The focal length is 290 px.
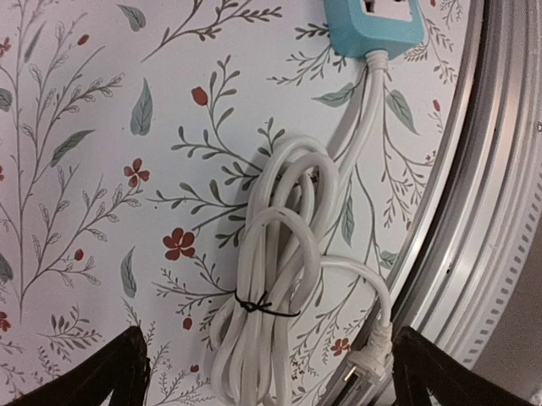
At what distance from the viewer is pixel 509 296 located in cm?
21.0

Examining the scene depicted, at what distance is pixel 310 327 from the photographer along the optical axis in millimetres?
174

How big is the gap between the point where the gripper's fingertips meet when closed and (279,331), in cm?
5.7

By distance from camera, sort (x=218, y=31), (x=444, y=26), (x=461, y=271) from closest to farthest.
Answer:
(x=218, y=31), (x=444, y=26), (x=461, y=271)

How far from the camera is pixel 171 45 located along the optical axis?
0.459 ft

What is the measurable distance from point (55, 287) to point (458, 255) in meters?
0.288

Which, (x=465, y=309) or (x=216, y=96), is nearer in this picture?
(x=216, y=96)

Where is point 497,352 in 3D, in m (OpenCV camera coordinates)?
(0.256, 0.171, 0.220)

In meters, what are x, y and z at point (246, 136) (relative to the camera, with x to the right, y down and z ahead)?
(-0.012, -0.034, 0.153)

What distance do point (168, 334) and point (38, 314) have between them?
0.096m

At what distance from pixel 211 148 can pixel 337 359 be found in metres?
0.166

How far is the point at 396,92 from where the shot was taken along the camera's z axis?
16.5cm

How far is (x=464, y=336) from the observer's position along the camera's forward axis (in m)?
0.202

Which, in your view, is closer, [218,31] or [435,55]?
[218,31]

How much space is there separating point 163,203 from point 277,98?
0.085 meters

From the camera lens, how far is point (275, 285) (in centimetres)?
13.9

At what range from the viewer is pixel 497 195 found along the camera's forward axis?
19.0 cm

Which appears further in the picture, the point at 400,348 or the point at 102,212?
the point at 102,212

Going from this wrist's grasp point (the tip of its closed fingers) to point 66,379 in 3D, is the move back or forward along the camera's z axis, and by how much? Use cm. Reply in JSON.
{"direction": "back", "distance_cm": 3.9}

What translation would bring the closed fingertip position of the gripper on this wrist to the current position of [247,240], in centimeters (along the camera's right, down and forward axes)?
(-1.0, -3.3, 4.2)

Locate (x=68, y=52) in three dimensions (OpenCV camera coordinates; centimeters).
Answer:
(-12.0, -8.8, 12.9)

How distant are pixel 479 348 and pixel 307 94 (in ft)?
0.948

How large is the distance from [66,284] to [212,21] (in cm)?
18.1

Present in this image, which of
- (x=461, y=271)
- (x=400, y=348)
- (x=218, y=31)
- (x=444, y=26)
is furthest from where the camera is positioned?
(x=461, y=271)

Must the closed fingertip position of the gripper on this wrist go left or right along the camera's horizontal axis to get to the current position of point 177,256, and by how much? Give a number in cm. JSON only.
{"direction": "left", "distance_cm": 5.1}

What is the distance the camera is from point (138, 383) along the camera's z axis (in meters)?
0.083

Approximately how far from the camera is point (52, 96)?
5.15 inches
